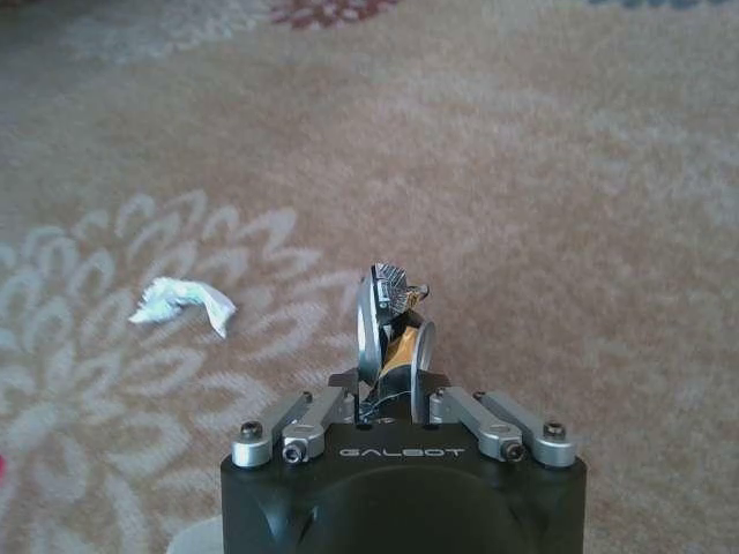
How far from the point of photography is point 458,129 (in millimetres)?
416

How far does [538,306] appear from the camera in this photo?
282 mm

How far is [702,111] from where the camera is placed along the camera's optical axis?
1.247ft

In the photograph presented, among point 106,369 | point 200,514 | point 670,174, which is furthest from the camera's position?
point 670,174

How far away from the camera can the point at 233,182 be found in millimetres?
416

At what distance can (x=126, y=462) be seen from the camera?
25.7cm

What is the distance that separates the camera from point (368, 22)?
606 millimetres

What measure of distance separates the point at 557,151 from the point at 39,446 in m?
0.426

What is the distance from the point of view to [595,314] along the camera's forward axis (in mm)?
272

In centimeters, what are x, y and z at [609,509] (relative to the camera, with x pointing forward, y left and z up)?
(20.6, -11.3, -10.6)

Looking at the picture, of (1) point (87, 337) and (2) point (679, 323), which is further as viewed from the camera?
(1) point (87, 337)

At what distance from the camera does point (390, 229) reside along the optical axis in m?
0.346

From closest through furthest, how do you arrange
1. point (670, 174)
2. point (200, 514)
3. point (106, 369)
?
point (200, 514) → point (106, 369) → point (670, 174)

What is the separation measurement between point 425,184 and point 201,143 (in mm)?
249

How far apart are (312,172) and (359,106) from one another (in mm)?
111

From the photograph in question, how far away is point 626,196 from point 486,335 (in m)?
0.161

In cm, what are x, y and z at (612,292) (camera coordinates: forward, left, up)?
(28.0, -15.5, -0.8)

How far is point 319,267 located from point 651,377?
218 mm

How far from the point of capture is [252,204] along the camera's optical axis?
0.391 meters

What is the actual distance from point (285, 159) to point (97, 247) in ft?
0.596

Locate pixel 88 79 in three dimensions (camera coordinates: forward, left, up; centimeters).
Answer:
(62.8, 38.6, 28.2)

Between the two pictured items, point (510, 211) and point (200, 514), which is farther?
point (510, 211)
